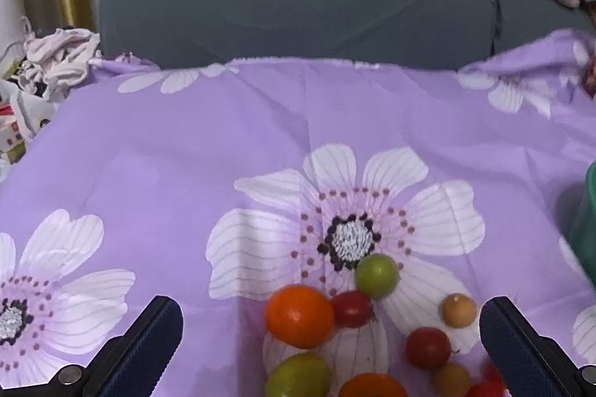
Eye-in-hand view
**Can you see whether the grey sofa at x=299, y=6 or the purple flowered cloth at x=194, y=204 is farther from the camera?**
The grey sofa is deeper.

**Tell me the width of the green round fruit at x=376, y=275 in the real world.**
About 1.3 inches.

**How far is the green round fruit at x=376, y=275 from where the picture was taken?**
About 9.5 inches.

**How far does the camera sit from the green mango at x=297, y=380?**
That's 7.3 inches.

